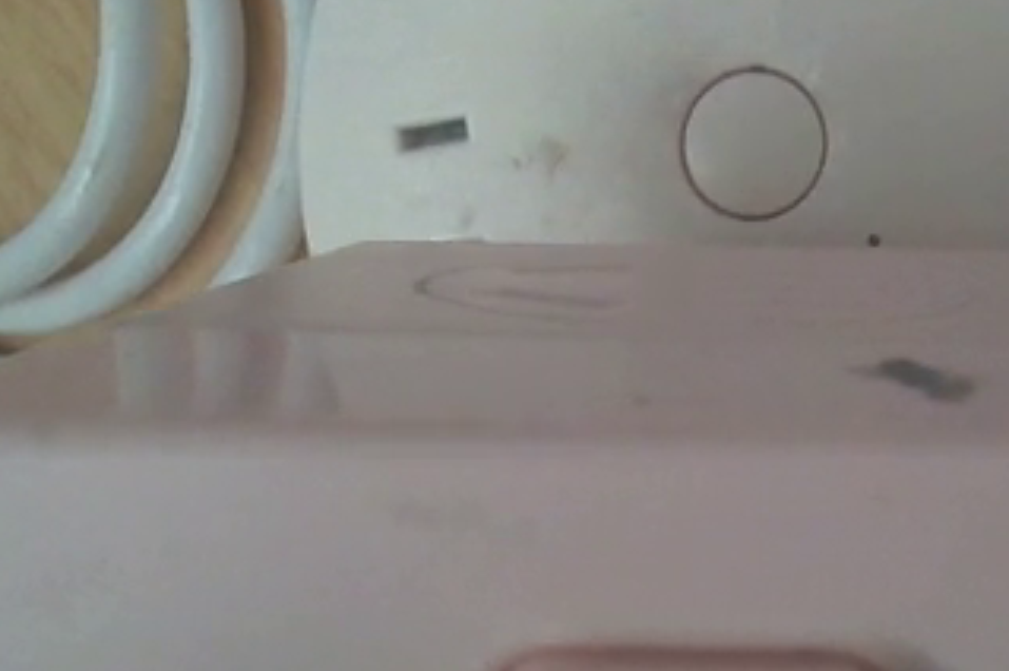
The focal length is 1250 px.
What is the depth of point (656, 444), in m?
0.037
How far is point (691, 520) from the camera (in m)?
0.037
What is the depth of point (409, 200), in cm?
12.9
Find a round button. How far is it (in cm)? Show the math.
Position in the image: (751, 137)
Edges: (720, 209), (787, 76)
Apparent span = sqrt((787 - 720)^2 + (209 - 76)^2) = 149 px
True span ≈ 1.4 cm
Depth = focal length * true span / apparent span = 1250 * 1.4 / 149 = 11.7 cm
